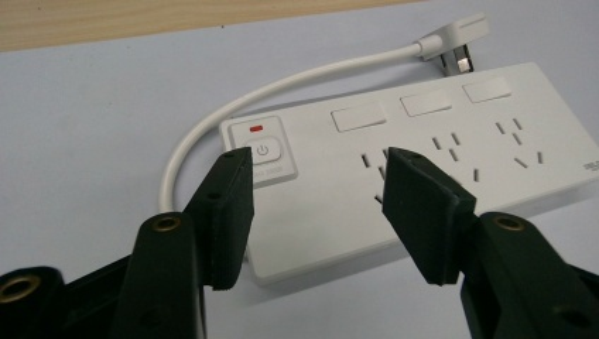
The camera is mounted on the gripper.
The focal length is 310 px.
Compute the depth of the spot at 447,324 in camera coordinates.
I'd estimate 0.158 metres.

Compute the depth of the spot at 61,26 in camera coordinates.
I'd estimate 0.242 metres.

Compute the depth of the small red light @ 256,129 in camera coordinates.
I'd estimate 0.162 metres.

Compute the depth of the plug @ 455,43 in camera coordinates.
I'd estimate 0.198 metres.

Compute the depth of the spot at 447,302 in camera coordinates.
I'd estimate 0.162 metres.

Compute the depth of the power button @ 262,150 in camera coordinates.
I'd estimate 0.158 metres.

